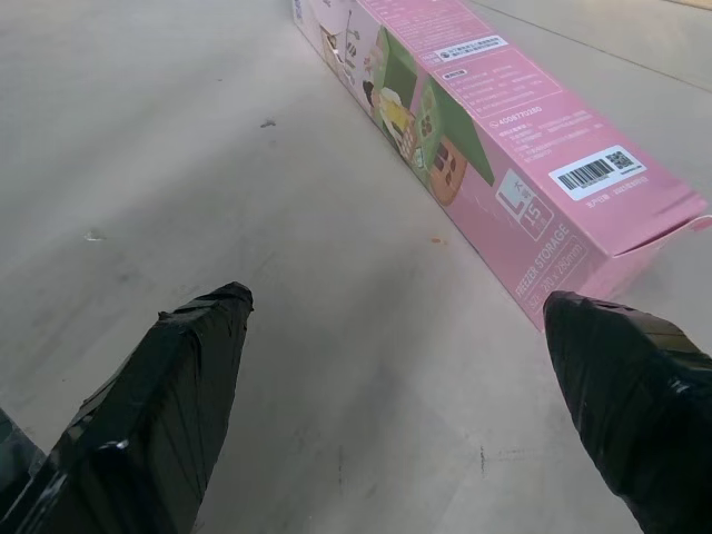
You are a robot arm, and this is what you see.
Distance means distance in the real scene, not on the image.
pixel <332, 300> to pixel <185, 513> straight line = 11.0 cm
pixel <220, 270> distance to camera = 17.9 cm
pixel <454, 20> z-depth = 20.8 cm
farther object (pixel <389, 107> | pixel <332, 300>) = Pixel <389, 107>
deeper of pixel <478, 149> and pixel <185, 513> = Pixel <478, 149>
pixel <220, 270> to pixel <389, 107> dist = 11.6 cm
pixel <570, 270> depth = 14.9 cm
